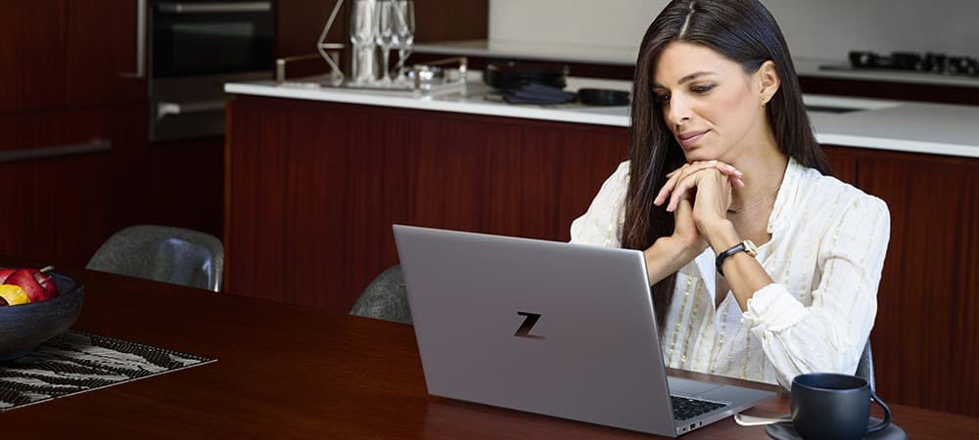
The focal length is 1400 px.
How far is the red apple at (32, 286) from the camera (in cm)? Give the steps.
Opposite edges: (0, 285), (55, 283)
Real size ≈ 7.7 cm
Apparent size = √((55 − 0)² + (285 − 283)²) = 55 px
Distance from the camera = focal length × real size ÷ apparent size = 1400 × 7.7 ÷ 55 = 196.0 cm
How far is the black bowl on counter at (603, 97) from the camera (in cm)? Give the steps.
Opposite edges: (576, 96), (630, 99)
Real size ≈ 14.5 cm
Apparent size = √((630 − 576)² + (99 − 96)²) = 54 px
Distance from the camera = focal length × real size ÷ apparent size = 1400 × 14.5 ÷ 54 = 375.9 cm
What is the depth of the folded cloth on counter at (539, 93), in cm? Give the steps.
Opposite edges: (503, 94), (576, 98)
Real size ≈ 19.8 cm
Apparent size = √((576 − 503)² + (98 − 94)²) = 73 px
Distance from the camera = focal length × real size ÷ apparent size = 1400 × 19.8 ÷ 73 = 379.7 cm
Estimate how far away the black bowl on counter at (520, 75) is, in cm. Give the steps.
Opposite edges: (483, 76), (568, 74)
Real size ≈ 24.0 cm
Apparent size = √((568 − 483)² + (76 − 74)²) = 85 px
Distance from the camera = focal length × real size ÷ apparent size = 1400 × 24.0 ÷ 85 = 395.3 cm
